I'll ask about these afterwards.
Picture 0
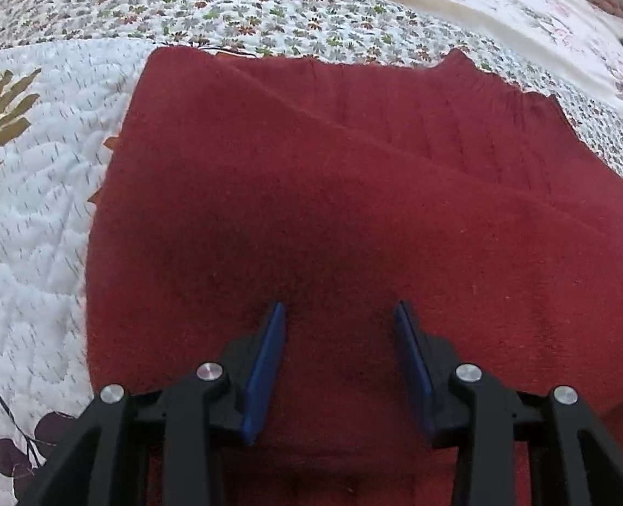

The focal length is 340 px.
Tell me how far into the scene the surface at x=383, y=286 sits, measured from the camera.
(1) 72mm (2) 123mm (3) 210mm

2

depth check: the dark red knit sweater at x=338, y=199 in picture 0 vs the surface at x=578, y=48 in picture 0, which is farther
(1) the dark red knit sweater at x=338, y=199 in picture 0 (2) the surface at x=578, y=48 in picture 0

2

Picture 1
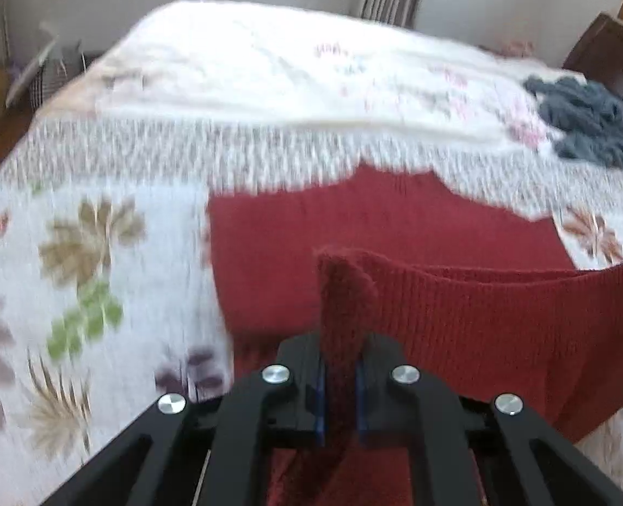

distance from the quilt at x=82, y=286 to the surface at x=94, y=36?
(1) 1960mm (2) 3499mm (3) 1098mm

1

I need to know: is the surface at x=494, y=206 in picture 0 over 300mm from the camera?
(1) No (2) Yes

1

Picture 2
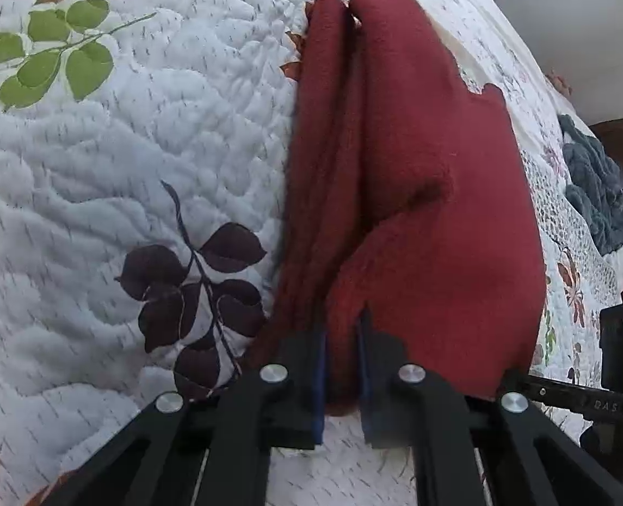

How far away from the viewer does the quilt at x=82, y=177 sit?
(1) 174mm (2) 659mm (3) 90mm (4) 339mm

3

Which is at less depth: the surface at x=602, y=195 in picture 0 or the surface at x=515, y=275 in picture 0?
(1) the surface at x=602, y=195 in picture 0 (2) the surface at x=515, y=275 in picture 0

2

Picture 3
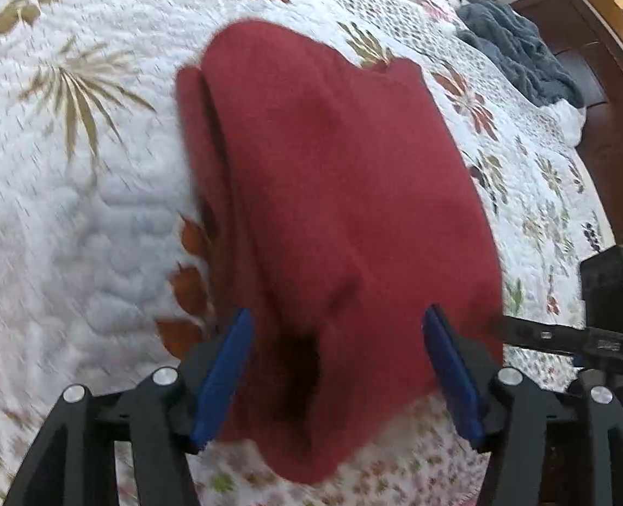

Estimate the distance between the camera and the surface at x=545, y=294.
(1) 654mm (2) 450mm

2

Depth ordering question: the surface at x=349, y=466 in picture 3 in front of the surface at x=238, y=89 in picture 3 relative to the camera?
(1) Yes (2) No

2

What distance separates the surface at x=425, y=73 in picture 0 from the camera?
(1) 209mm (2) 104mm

1

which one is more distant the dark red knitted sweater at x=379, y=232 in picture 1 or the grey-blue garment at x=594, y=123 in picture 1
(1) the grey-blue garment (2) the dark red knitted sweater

1

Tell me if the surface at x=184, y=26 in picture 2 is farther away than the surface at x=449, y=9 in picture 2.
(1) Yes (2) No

2

